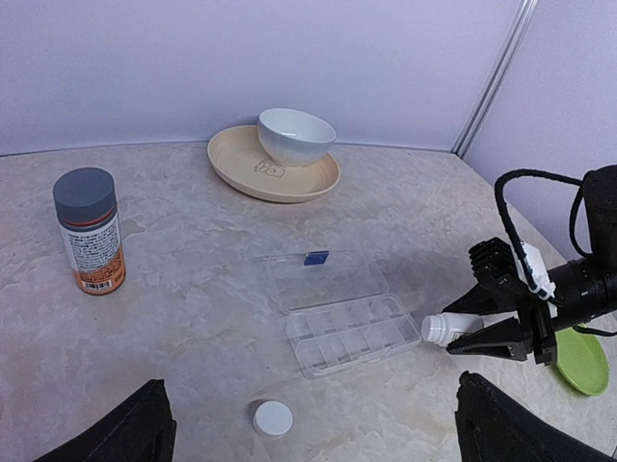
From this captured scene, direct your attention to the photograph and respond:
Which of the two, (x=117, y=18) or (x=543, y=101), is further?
(x=543, y=101)

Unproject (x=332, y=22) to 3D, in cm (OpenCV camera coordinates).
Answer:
(3.8, -35.5, 50.3)

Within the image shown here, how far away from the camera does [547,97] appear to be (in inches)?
25.34

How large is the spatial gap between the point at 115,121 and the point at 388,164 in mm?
499

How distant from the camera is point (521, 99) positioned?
709mm

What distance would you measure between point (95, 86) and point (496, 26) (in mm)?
854

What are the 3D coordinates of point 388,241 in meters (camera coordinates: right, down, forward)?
(0.109, 0.013, 0.457)

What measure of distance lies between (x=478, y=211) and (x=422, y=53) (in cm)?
34.6

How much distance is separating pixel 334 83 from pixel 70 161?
18.35 inches

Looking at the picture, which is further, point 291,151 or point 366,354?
point 291,151

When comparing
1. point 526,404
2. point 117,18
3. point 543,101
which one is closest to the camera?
point 526,404

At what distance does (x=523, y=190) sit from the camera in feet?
2.457

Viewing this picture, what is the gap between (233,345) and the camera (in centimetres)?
28.0

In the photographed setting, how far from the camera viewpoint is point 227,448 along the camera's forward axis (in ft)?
0.691

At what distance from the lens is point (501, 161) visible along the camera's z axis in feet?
2.599

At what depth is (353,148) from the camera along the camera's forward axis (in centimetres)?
65.5

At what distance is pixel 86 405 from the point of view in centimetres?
19.6
